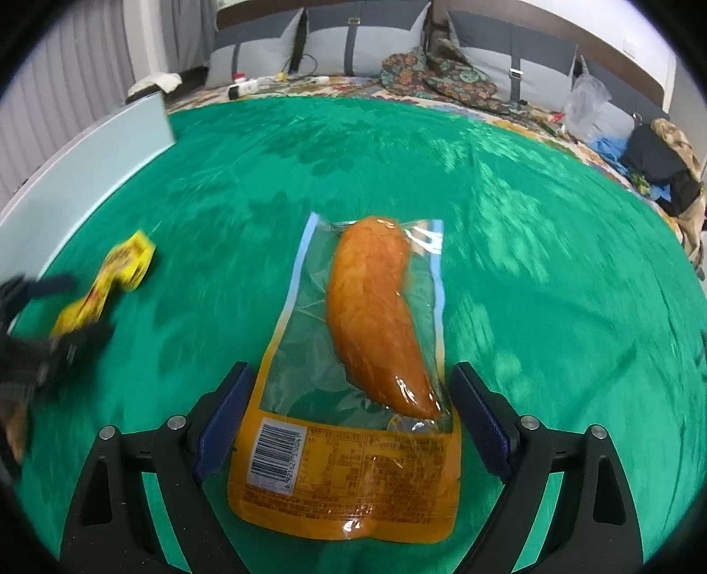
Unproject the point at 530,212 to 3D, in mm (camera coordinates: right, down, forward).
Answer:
(158, -70, 195)

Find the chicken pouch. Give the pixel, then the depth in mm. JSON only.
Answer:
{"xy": [358, 380], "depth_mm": 113}

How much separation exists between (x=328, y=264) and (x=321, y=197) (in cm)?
7.2

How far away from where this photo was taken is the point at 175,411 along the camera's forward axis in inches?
4.17

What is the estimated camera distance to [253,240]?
0.572ft

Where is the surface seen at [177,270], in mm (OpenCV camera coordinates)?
(-119, -15, 161)

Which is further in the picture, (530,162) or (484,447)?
(530,162)

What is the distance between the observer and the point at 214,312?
141 mm

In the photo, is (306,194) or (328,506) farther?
(306,194)

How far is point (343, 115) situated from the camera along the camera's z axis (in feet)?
1.087

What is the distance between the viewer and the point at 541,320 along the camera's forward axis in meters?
0.132

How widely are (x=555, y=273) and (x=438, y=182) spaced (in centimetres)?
12.4

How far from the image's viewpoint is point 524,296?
143 mm

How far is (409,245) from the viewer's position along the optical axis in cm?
16.7

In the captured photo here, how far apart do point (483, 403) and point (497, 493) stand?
0.053 m

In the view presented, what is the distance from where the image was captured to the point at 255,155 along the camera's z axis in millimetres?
260

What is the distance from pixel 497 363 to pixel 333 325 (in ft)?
0.275

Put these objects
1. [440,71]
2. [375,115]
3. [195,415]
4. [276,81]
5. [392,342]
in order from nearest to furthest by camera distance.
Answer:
[195,415] → [392,342] → [375,115] → [440,71] → [276,81]
